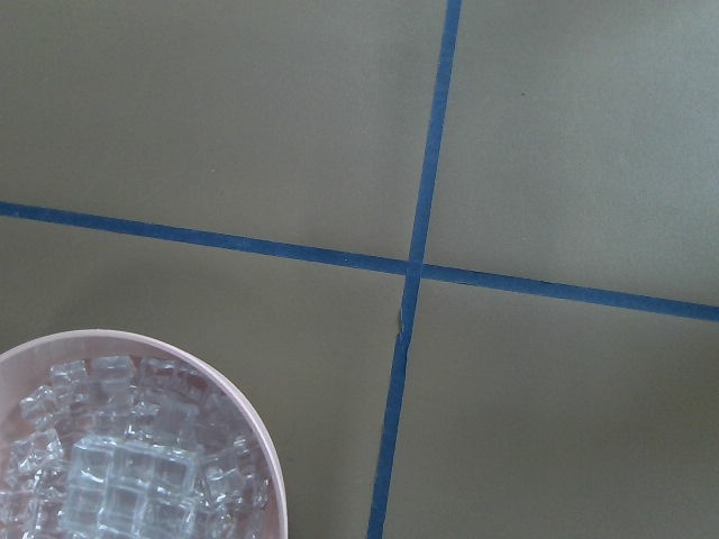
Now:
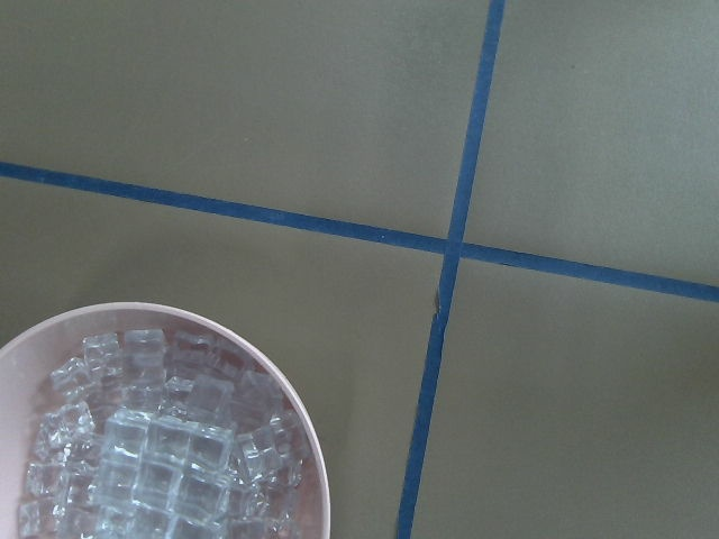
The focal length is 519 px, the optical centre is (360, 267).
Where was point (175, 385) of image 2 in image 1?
[141, 410]
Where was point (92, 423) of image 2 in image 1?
[61, 450]
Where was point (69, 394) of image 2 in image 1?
[37, 421]
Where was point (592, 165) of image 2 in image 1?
[544, 186]
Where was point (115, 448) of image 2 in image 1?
[82, 473]
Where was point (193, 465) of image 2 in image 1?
[159, 488]
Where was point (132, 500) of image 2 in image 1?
[98, 525]
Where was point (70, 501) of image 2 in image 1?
[38, 527]
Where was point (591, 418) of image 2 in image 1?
[553, 432]
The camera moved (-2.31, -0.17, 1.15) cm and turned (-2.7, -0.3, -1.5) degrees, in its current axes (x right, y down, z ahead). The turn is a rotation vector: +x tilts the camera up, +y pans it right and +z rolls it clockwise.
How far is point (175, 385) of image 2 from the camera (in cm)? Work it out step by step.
Match in image 1: (141, 410)
Lens distortion: small
Without the rotation = (141, 410) rotated by (2.7, 0.3, 1.5) degrees = (143, 378)
Disparity in x = 143 - 175 = -32 px
Pixels from centre = 143 - 360 = -217 px
Depth = (focal length * move right - pixels from centre * move ahead) / disparity = (519 * (-2.31) - (-217) * 1.15) / (-32) = (-1198.89 - (-249.55)) / (-32) = -949.34 / (-32) = 29.7 cm
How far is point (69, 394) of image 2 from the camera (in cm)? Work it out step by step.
Match in image 1: (37, 421)
Lens distortion: small
Without the rotation = (37, 421) rotated by (2.7, 0.3, 1.5) degrees = (41, 386)
Disparity in x = 41 - 69 = -28 px
Pixels from centre = 41 - 360 = -319 px
Depth = (focal length * move right - pixels from centre * move ahead) / disparity = (519 * (-2.31) - (-319) * 1.15) / (-28) = (-1198.89 - (-366.85)) / (-28) = -832.04 / (-28) = 29.7 cm
